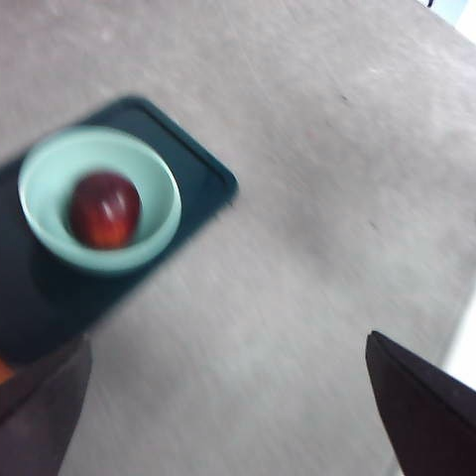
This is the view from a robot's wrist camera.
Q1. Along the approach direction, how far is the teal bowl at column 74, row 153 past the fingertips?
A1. 28.7 cm

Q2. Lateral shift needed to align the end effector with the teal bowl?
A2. Left 13.6 cm

